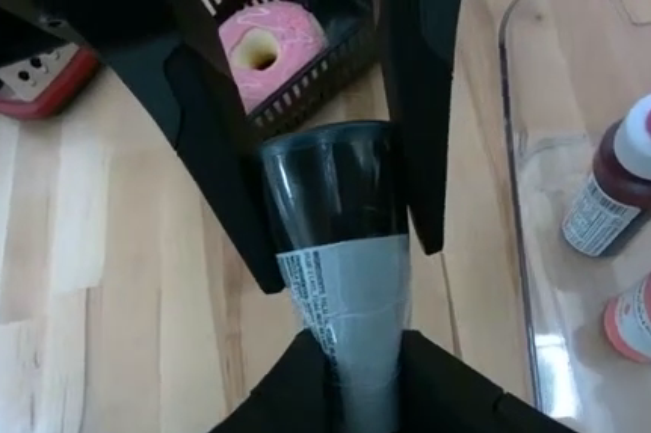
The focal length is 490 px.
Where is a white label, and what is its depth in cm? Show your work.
Position in the image: (598, 219)
Endpoints: (573, 203), (617, 236)
Apparent span = sqrt((617 - 573)^2 + (236 - 203)^2) = 55 px
Real span ≈ 2.4 cm
Distance from the camera = focal length * real span / apparent span = 490 * 2.4 / 55 = 21.4 cm
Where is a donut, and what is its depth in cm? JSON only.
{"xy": [274, 38], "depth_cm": 30.4}
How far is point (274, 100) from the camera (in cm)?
26.6
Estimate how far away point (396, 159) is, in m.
0.093
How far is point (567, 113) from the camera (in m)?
0.270
